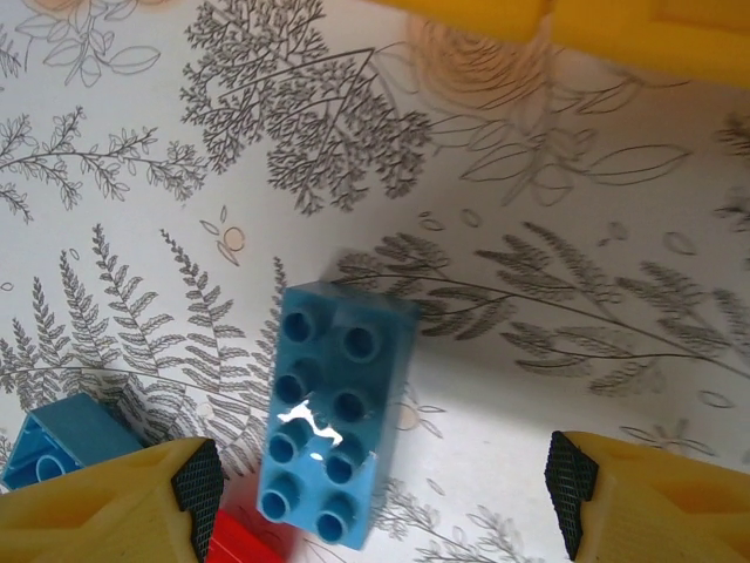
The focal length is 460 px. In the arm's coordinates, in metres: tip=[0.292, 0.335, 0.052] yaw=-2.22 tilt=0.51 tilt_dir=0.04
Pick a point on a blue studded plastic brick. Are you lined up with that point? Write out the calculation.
Blue studded plastic brick: pixel (345, 337)
Going straight down, the gripper lands at: (425, 403)
Error right in the picture ≈ -0.014 m
Error up in the picture ≈ 0.021 m
Picture right, in the arm's axes = (cos(yaw), sin(yaw)) = (cos(-2.22), sin(-2.22)) = (-0.605, -0.797)
Picture up, in the arm's axes = (-sin(yaw), cos(yaw)) = (0.797, -0.605)
Move = error right × picture right + error up × picture up = -0.014 × (-0.605, -0.797) + 0.021 × (0.797, -0.605) = (0.025, -0.002) m
Target = tip + move = (0.292, 0.335) + (0.025, -0.002) = (0.317, 0.333) m
Distance to move = √(0.025² + (-0.002)²) = 0.025 m
Lined up (within 0.02 m)? 0.025 ≥ 0.02, so no
